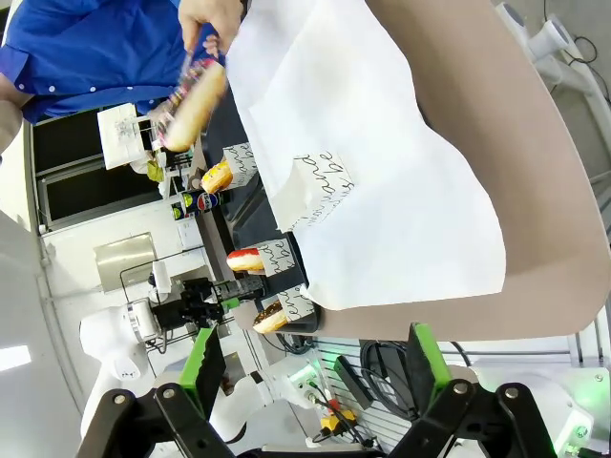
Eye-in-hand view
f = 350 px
> Is the camera closer to the surface at (120, 153) than to the surface at (552, 198)? Return a boolean.
false
> Where along the depth axis is the surface at (580, 336), counting from the camera, in centimeters?
30.4 cm
> Need depth of the surface at (28, 300) from the camera. [centimeters]
225.4 cm
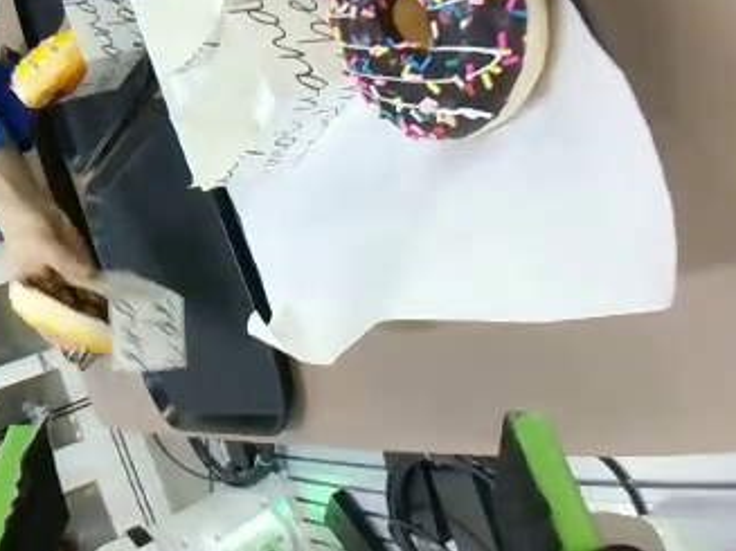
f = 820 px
> Is the camera closer to the surface at (599, 1) than to the surface at (428, 212)? Return a boolean.
true
> Where along the depth axis is the surface at (665, 421), counting from the camera, in centimeters?
30.5 cm
> Need depth of the surface at (397, 70) from the camera. [centimeters]
29.1 cm
